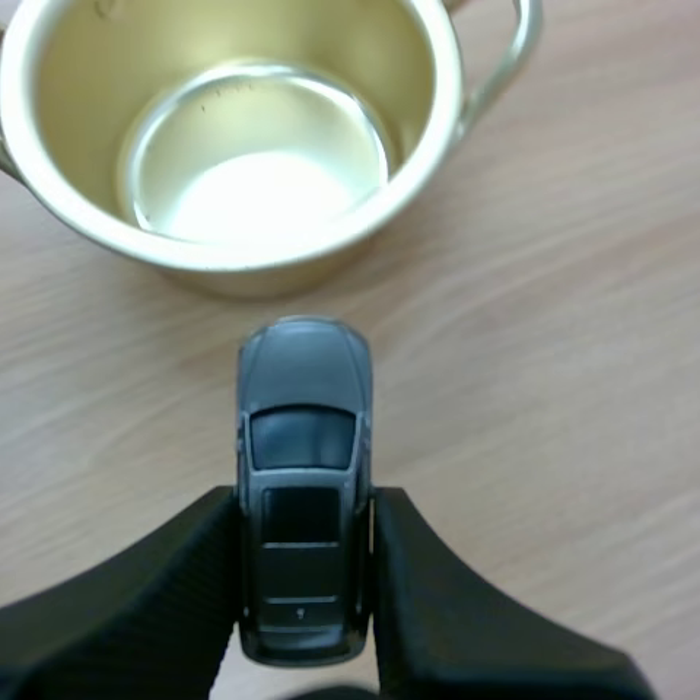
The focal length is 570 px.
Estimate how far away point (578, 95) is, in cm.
29.1
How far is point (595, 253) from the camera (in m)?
0.264
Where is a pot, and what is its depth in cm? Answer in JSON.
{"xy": [239, 124], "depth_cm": 26.9}
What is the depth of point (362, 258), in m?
0.256
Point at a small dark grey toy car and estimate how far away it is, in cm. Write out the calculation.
Pixel: (301, 481)
Endpoints: (305, 318), (305, 664)
Size in the image = 664 - 318 = 346 px
Actual size ~ 6.7 cm
Depth = focal length * actual size / size in the image = 570 * 6.7 / 346 = 11.0 cm
